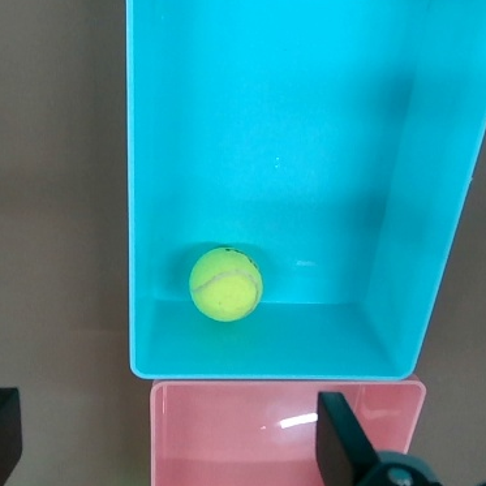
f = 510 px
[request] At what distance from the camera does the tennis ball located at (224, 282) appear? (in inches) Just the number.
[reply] 16.8
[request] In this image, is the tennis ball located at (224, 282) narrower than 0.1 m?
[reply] Yes
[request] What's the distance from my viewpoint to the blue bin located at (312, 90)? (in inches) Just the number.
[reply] 16.5
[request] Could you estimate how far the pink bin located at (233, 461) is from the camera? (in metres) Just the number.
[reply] 0.598
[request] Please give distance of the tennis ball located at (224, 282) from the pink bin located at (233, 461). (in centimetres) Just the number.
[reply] 29.2
